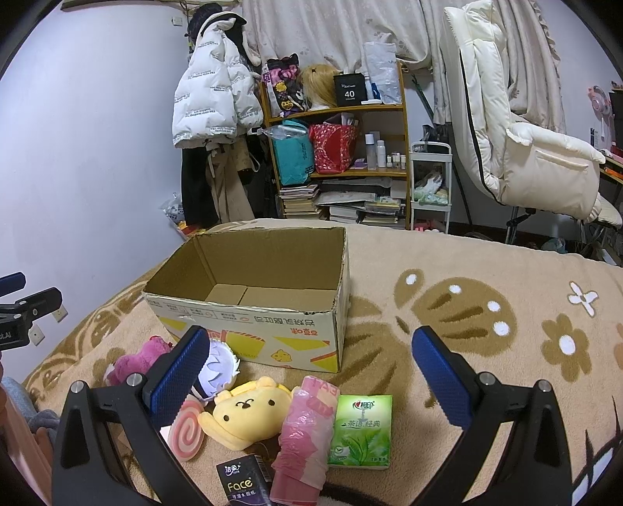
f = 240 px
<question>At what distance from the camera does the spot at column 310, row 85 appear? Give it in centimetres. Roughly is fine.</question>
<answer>Looking through the camera, the spot at column 310, row 85 is about 98 centimeters away.</answer>
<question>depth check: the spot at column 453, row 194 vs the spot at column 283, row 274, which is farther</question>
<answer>Of the spot at column 453, row 194 and the spot at column 283, row 274, the more distant from the viewpoint is the spot at column 453, row 194.</answer>
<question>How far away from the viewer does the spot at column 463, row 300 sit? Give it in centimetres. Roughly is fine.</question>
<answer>From where the picture was taken, the spot at column 463, row 300 is about 30 centimeters away.</answer>
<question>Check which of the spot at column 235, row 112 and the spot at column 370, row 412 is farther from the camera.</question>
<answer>Looking at the spot at column 235, row 112 and the spot at column 370, row 412, the one further back is the spot at column 235, row 112.</answer>
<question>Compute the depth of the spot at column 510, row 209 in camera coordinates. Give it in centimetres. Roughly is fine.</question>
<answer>From the lens, the spot at column 510, row 209 is about 104 centimeters away.</answer>
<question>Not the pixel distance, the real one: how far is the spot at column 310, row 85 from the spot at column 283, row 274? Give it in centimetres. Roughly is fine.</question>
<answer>The segment joining the spot at column 310, row 85 and the spot at column 283, row 274 has a length of 106 centimeters.</answer>
